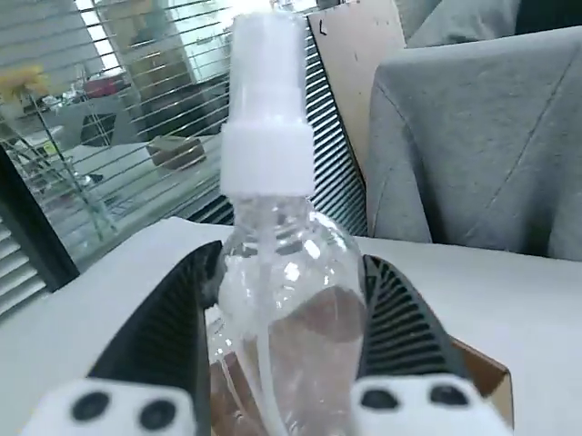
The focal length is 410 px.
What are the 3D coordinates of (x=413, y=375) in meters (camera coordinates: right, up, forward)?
(0.023, -0.032, 0.083)

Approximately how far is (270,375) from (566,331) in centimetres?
29.0

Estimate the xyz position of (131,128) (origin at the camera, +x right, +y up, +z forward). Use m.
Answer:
(-0.330, 0.177, 0.810)

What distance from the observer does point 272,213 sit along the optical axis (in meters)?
0.118

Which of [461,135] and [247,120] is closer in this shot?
[247,120]

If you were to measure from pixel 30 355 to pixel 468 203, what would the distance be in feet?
1.742

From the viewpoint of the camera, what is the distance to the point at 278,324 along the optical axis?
0.121 m

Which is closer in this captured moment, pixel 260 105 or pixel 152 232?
pixel 260 105

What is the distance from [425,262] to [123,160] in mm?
618

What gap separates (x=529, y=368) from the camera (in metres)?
0.292

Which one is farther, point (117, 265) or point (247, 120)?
point (117, 265)

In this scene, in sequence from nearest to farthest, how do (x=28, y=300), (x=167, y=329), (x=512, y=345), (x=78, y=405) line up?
1. (x=78, y=405)
2. (x=167, y=329)
3. (x=512, y=345)
4. (x=28, y=300)

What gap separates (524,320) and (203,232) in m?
0.498

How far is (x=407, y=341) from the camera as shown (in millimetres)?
93

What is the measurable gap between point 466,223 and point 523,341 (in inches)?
5.64

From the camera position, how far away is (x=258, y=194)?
11.4 centimetres

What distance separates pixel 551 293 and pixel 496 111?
0.539 ft

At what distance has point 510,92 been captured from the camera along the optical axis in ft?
1.115

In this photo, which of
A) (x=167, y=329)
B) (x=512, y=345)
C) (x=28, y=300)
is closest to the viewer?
(x=167, y=329)

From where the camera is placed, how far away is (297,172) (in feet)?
0.379

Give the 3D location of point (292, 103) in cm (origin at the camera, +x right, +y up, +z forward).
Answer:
(-0.2, 3.3, 11.6)

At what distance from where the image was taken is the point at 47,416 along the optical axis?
0.070 meters

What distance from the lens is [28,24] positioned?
0.648 metres
